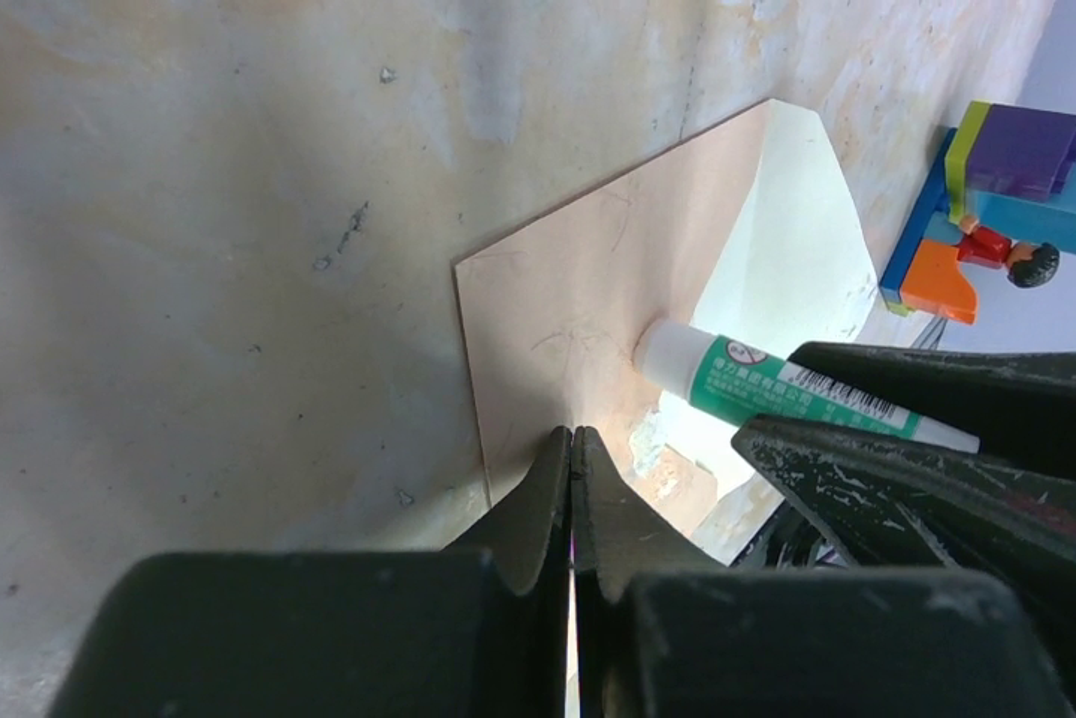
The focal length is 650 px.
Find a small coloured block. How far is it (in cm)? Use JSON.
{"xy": [1025, 138], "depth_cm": 31.0}
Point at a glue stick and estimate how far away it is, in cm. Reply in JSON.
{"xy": [736, 382], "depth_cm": 14.9}
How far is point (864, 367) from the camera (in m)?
0.145
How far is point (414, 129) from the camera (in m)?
0.091
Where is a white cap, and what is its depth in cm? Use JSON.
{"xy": [674, 344], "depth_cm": 16.0}
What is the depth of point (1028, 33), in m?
0.436
